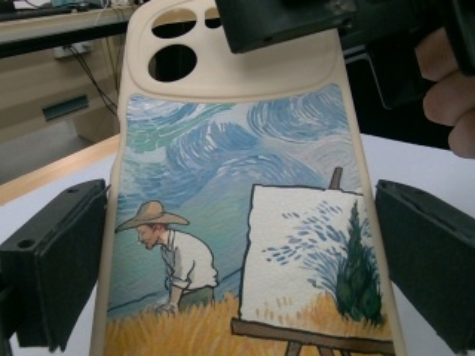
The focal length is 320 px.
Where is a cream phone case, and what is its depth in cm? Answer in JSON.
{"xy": [242, 270], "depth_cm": 7.9}
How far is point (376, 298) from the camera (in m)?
0.076
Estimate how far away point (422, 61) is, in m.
0.151
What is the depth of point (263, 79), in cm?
10.2
